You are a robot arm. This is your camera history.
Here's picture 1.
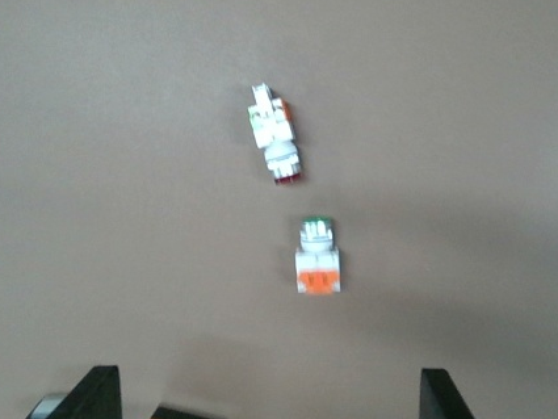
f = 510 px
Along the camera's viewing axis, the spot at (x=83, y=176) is 0.476 m out.
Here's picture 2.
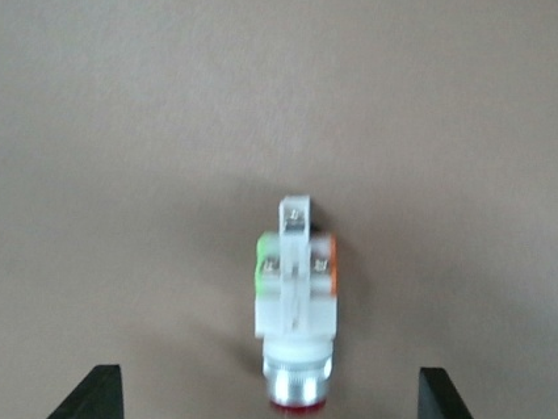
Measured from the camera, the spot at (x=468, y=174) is 0.215 m away.
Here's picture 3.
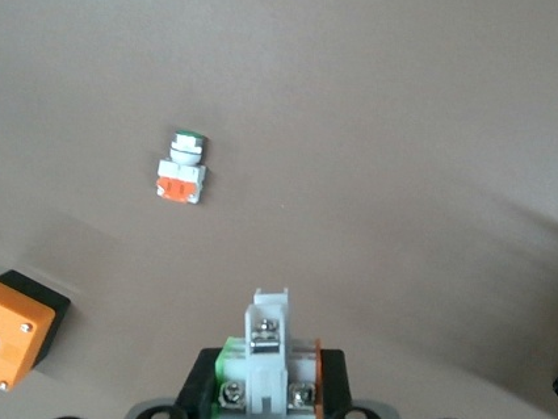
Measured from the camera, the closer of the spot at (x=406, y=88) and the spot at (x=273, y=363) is the spot at (x=273, y=363).
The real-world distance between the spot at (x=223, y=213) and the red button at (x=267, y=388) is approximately 0.362 m.
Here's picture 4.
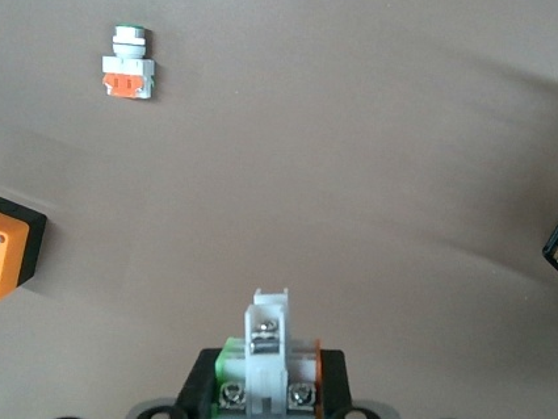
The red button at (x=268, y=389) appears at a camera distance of 0.143 m.
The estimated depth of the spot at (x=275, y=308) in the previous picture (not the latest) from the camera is 0.154 m.
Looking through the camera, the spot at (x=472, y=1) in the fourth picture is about 0.425 m away.
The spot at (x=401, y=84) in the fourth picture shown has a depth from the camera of 0.452 m.
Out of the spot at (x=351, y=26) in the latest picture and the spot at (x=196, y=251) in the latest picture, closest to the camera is the spot at (x=351, y=26) in the latest picture.
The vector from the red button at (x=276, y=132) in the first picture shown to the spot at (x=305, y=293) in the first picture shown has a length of 0.151 m.
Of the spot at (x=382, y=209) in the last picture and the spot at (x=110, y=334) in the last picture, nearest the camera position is the spot at (x=382, y=209) in the last picture.
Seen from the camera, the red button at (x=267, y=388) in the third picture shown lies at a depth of 0.142 m.
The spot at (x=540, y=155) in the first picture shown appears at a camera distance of 0.431 m.
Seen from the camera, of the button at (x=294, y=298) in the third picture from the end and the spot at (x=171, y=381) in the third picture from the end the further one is the spot at (x=171, y=381) in the third picture from the end.
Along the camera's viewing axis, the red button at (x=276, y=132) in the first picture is 0.419 m out.
